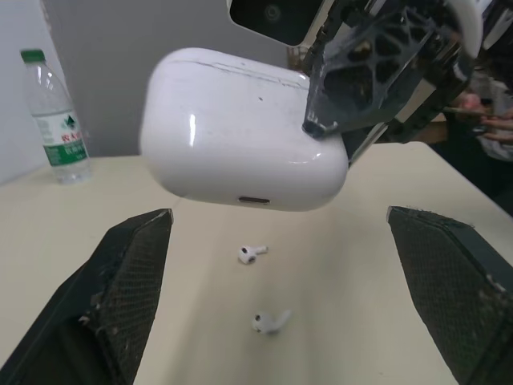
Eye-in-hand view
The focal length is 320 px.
The width across the earbud case works out to six centimetres.
The distance separating the earbud case @ (225, 140) and the lid @ (29, 55) is roughly sixty-three centimetres.
